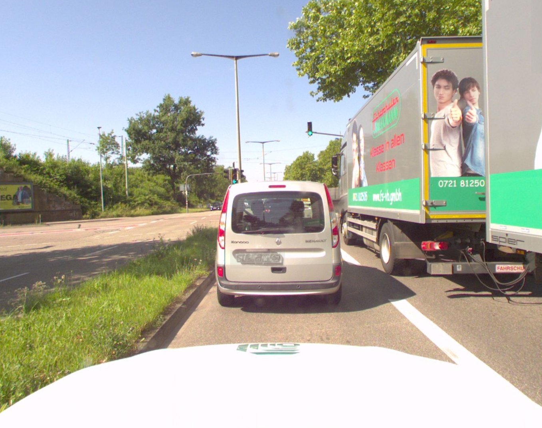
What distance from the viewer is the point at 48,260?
11.9 m

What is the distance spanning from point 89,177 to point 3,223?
10.1m

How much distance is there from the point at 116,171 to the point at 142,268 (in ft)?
194

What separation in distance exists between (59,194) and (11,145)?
8.18 meters

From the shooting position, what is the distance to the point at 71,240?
19.5 m

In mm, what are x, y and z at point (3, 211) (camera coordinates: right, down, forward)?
(-26217, -241, 37579)

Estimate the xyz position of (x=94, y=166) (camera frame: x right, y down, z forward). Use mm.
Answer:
(-27616, -7444, 59695)

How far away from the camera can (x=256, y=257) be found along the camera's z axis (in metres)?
5.15

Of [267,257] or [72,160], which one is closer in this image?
[267,257]

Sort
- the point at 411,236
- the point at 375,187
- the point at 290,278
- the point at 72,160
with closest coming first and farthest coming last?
the point at 290,278 → the point at 411,236 → the point at 375,187 → the point at 72,160

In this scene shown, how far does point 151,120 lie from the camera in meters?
69.5

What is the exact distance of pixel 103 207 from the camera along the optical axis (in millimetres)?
43833

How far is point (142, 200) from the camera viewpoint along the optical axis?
160 feet

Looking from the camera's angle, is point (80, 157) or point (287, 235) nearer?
point (287, 235)

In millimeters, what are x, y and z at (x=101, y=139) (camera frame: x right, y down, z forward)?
(-23599, -10258, 53214)

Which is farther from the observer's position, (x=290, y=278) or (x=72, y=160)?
(x=72, y=160)

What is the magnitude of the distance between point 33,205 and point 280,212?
138 ft

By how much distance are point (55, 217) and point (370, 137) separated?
4034 centimetres

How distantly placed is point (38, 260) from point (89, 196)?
117 feet

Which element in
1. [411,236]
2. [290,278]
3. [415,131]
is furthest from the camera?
[411,236]

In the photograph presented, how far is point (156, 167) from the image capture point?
7139 centimetres

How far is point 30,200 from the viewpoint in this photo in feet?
128

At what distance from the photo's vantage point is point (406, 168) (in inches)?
240
